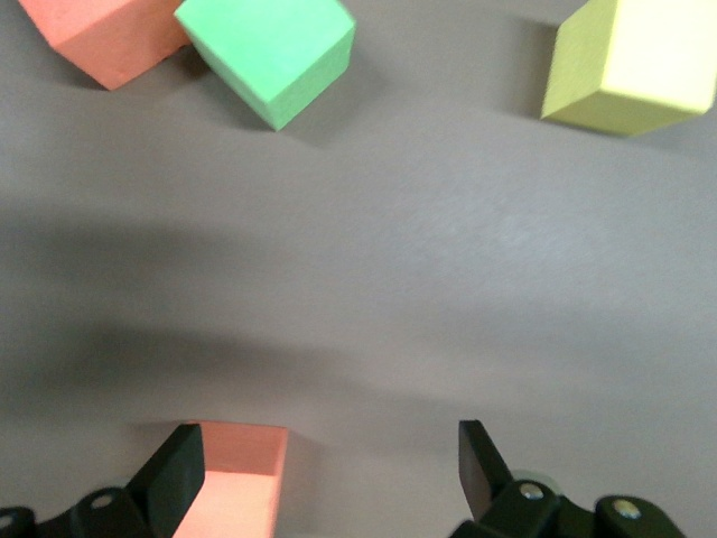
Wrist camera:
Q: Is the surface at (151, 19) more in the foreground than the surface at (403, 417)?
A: yes
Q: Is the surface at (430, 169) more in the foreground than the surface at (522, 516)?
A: no
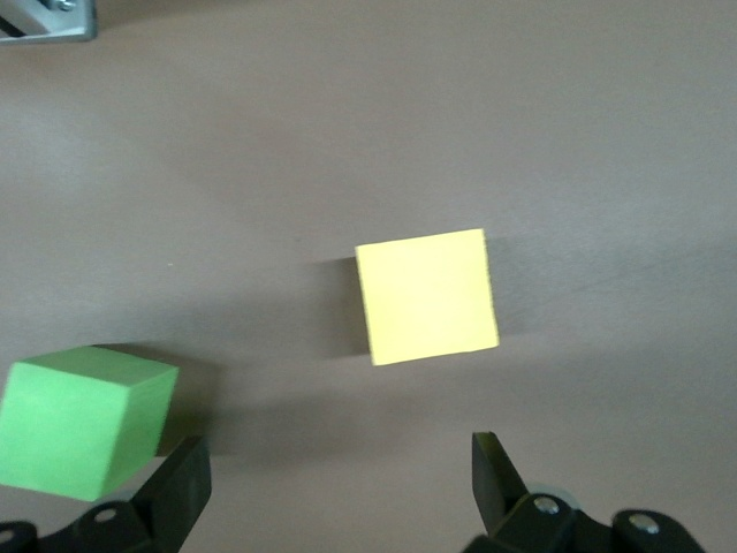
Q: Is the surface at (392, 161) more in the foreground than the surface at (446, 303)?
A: no
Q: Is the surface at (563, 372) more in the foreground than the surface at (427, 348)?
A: no
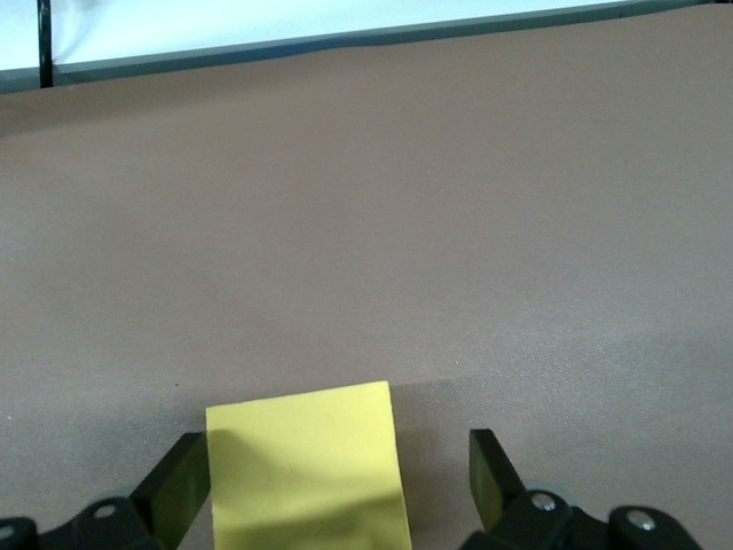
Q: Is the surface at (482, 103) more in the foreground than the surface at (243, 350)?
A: no
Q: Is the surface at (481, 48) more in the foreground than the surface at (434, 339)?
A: no
